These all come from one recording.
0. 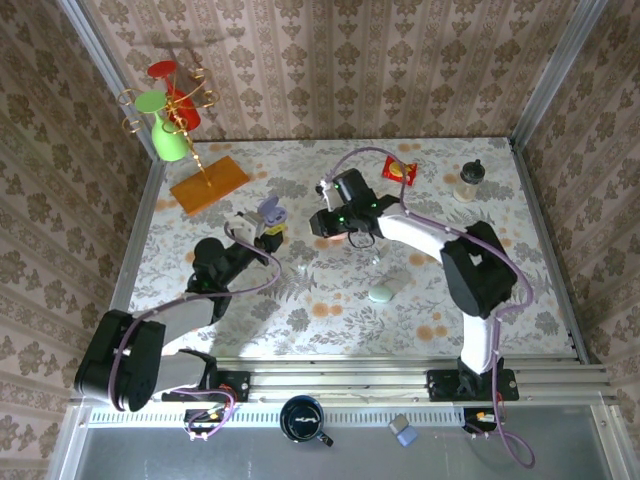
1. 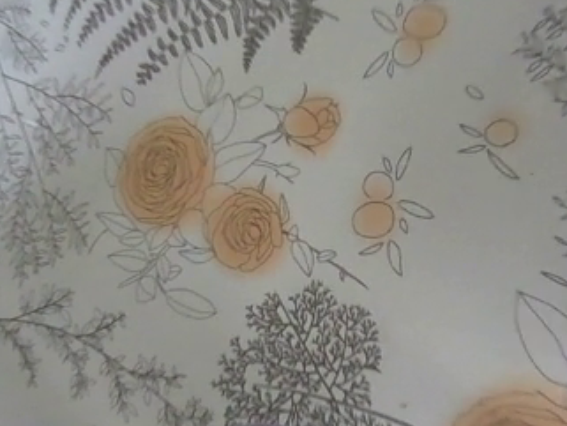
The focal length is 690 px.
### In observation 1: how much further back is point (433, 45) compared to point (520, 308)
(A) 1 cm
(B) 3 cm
(B)

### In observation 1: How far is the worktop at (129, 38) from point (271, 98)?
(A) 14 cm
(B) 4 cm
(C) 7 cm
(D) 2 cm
(C)

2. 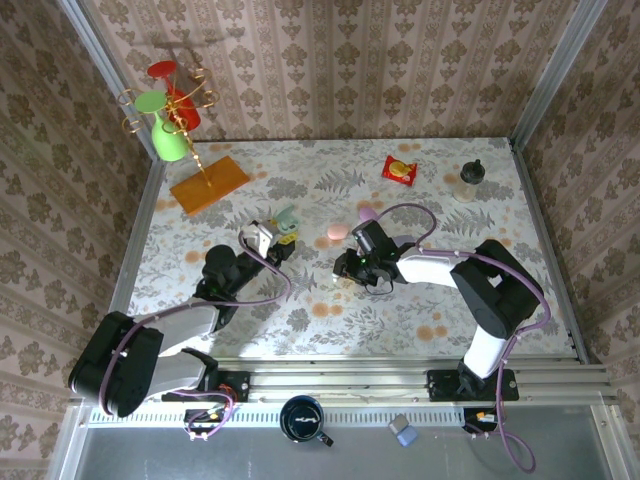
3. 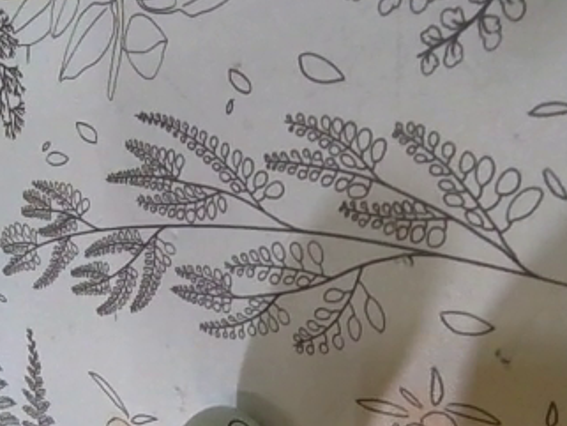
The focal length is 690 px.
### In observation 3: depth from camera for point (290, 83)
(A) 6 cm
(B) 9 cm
(B)

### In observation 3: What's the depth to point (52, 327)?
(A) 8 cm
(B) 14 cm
(B)

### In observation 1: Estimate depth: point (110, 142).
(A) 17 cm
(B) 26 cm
(B)

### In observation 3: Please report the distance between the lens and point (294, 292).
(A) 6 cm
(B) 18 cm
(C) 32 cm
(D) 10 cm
(D)

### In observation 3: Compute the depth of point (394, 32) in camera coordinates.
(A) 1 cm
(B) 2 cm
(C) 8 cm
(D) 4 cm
(C)

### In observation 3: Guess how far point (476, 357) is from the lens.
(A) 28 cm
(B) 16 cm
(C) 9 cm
(C)

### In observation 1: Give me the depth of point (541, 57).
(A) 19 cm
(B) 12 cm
(A)

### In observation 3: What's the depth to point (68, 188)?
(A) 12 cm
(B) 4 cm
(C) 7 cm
(A)

